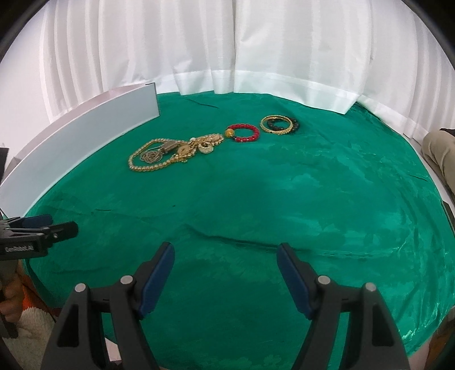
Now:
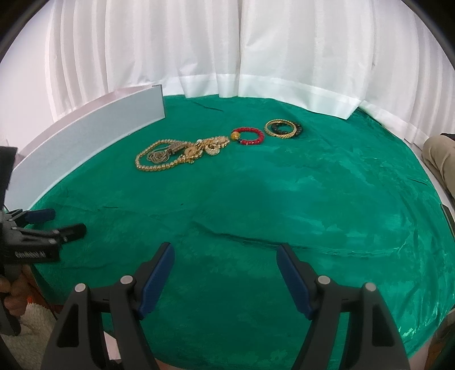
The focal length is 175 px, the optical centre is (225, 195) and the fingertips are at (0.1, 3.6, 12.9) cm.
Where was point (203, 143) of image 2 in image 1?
[196, 141]
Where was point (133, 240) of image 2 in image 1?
[124, 243]
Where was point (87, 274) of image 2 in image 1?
[81, 277]
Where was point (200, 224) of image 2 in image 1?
[191, 227]
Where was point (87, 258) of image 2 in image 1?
[81, 261]
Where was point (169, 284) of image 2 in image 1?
[166, 285]
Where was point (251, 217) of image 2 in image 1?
[244, 218]
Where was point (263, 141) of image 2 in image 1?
[258, 138]
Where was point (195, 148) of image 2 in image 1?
[189, 147]
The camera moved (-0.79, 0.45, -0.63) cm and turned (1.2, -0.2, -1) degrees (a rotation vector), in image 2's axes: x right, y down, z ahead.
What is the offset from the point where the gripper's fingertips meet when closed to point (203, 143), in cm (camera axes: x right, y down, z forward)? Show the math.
Match in image 1: (196, 141)
Lens distortion: small
Without the rotation = (196, 141) rotated by (-1.2, 0.2, 1) degrees = (198, 145)
Parallax in x = 198 − 203 = -5 px, too small to triangulate
Estimated depth ≈ 29.1 cm
Right of the camera ≈ -3.9 cm
Down from the camera ≈ -9.1 cm
From the fingertips = (right, down, depth) − fingertips = (-3.9, -9.1, 29.1) − (0.1, 3.6, 12.9) = (-4.0, -12.7, 16.2) cm
Between the fingers? no
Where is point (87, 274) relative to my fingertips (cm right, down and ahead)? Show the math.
Match in image 1: (81, 277)
Lens distortion: too large to triangulate
Estimated depth ≈ 12.7 cm
Right of the camera ≈ -14.6 cm
Down from the camera ≈ 8.3 cm
From the fingertips = (right, down, depth) − fingertips = (-14.6, 8.3, 12.7) − (0.1, 3.6, 12.9) = (-14.7, 4.7, -0.2) cm
Between the fingers? no
